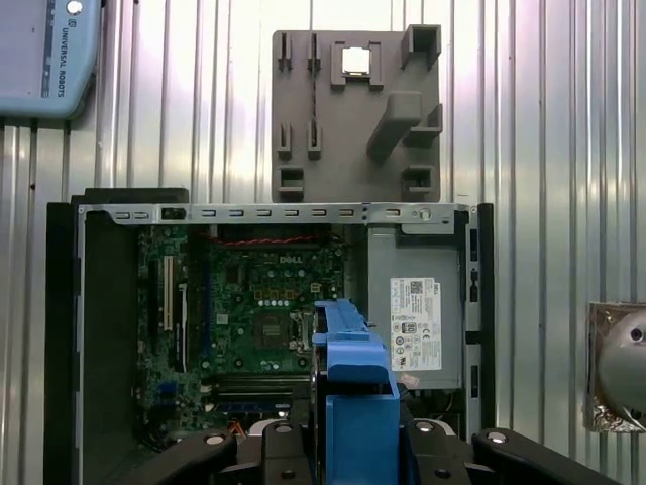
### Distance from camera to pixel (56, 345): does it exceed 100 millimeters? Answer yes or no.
Yes.

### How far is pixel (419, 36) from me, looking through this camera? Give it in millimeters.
471 millimeters.

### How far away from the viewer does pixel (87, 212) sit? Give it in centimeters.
32.3 centimeters.

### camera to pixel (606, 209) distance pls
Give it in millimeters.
509 millimeters.

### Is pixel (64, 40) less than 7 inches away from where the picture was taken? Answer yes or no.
No.

